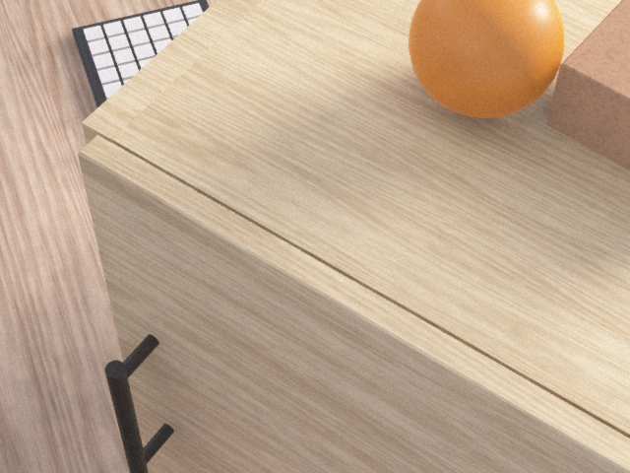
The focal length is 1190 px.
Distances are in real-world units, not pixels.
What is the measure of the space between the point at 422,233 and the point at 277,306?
2.87 inches

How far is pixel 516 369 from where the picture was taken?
479 millimetres

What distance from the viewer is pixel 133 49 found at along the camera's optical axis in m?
1.09

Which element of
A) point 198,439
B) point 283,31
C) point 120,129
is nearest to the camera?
point 120,129

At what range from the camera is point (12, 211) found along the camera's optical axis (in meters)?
0.99

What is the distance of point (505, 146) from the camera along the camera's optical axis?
55.1cm

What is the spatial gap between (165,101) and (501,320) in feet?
0.63

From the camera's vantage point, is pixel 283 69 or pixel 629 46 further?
pixel 283 69

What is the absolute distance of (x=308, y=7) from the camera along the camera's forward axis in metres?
0.60

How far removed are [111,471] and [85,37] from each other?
1.423 ft

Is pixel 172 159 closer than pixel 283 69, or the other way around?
pixel 172 159

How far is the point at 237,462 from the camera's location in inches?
27.31

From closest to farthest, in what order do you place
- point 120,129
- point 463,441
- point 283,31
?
point 463,441
point 120,129
point 283,31

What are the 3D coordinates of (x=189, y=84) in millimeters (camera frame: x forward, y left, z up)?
(571, 60, 73)

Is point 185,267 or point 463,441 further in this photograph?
point 185,267

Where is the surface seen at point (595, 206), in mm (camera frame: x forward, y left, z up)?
(530, -125, 13)

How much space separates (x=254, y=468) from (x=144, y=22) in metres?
0.56

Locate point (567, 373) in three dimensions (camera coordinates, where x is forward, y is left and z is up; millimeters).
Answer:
(478, -101, -55)

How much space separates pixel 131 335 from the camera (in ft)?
2.16

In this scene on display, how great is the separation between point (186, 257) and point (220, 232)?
1.58 inches

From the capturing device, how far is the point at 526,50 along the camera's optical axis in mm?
514

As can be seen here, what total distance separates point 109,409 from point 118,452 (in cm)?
3.7

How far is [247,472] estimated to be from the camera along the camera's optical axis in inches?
27.36
